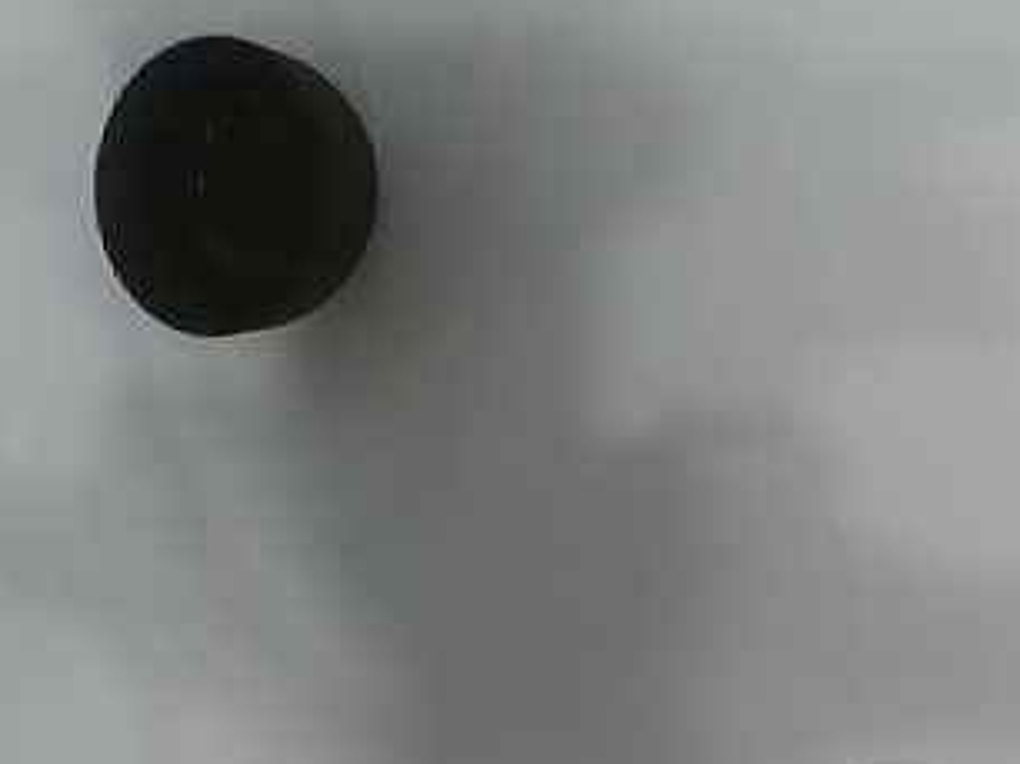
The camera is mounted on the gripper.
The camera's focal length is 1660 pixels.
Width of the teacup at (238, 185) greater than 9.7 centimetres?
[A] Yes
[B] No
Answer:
B
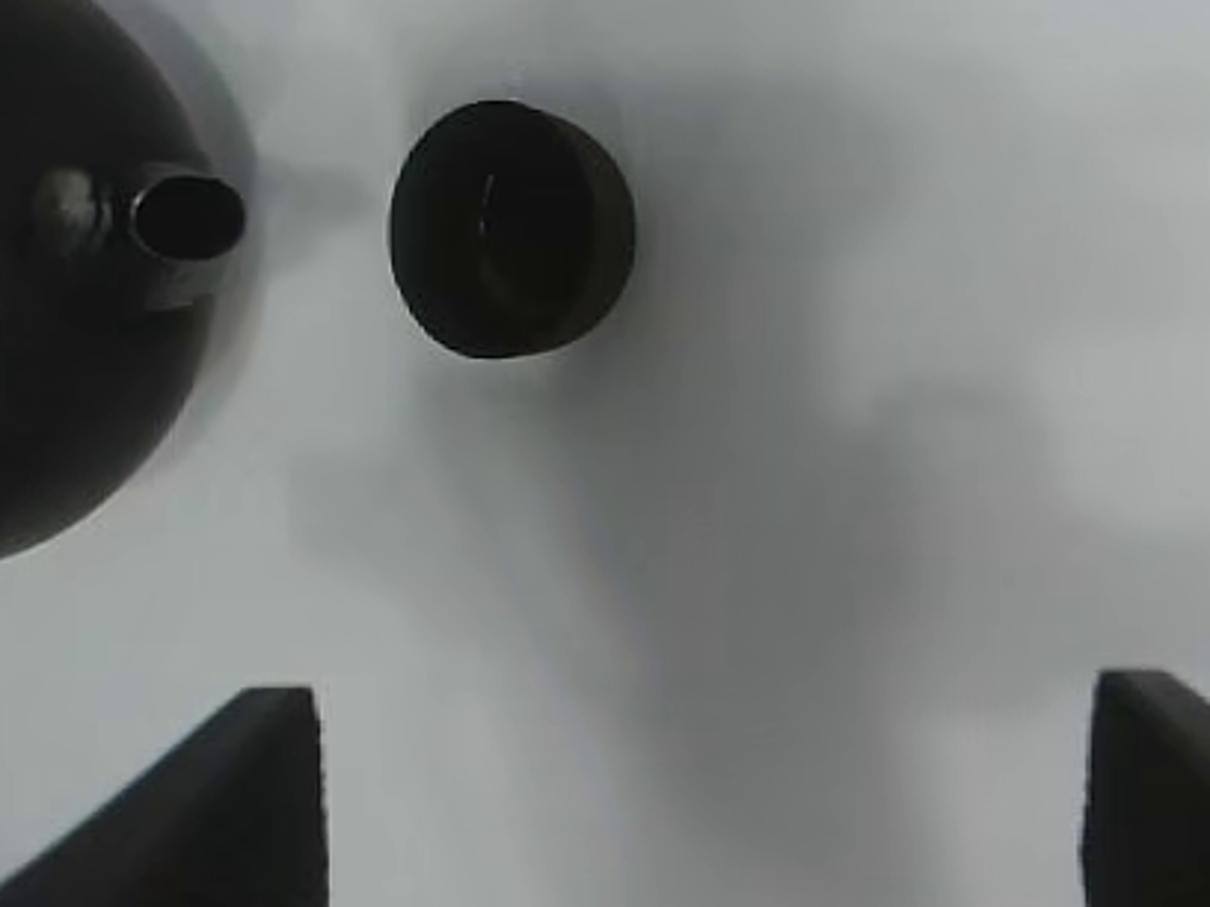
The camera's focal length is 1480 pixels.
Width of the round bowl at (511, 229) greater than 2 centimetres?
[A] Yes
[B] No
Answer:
A
